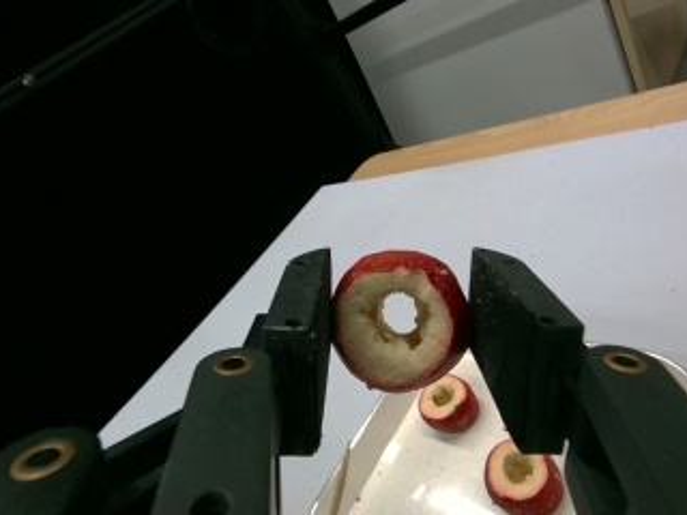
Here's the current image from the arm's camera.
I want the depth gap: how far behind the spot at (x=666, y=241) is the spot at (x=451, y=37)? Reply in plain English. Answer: Looks like 127.9 cm.
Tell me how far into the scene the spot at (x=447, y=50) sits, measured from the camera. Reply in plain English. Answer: About 157.1 cm from the camera.
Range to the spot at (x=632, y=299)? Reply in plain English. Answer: Close to 23.8 cm.
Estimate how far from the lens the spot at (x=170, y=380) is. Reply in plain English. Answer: I'd say 46.9 cm.
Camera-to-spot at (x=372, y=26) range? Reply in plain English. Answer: I'd estimate 167.1 cm.
